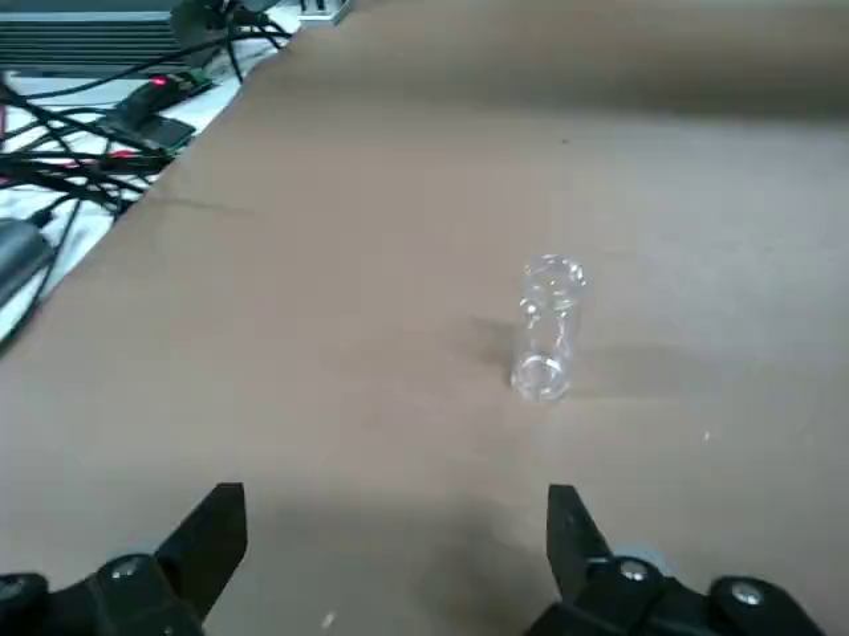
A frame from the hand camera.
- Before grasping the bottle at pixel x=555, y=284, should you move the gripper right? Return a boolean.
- True
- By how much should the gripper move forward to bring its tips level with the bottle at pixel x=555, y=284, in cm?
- Roughly 9.5 cm.
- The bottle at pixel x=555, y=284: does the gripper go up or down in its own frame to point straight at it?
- Up.
